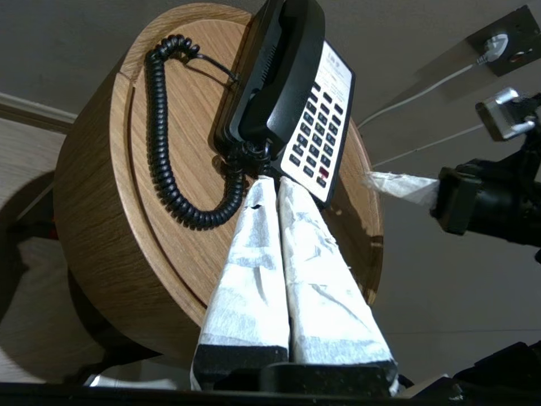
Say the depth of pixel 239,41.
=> 413mm
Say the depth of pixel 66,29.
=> 607mm
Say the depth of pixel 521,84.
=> 853mm
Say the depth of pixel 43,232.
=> 825mm
